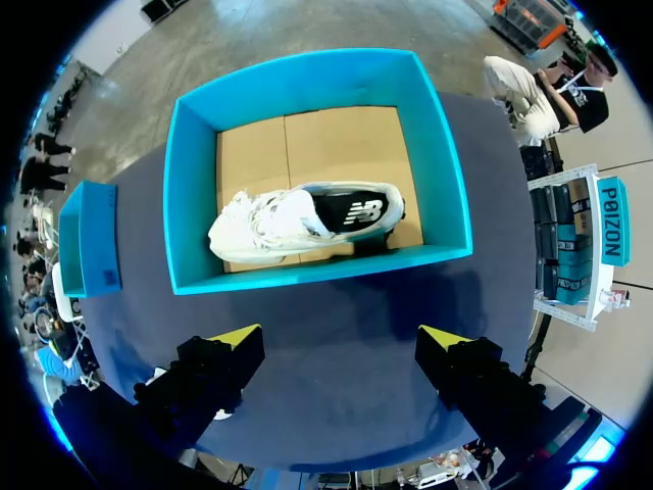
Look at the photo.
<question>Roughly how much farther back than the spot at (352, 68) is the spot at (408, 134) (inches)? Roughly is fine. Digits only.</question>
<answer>3</answer>
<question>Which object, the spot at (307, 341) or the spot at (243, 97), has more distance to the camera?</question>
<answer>spot at (307, 341)</answer>
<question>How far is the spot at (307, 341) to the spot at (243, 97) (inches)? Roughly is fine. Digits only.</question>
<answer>17</answer>
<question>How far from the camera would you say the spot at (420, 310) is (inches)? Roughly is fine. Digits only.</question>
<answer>14</answer>
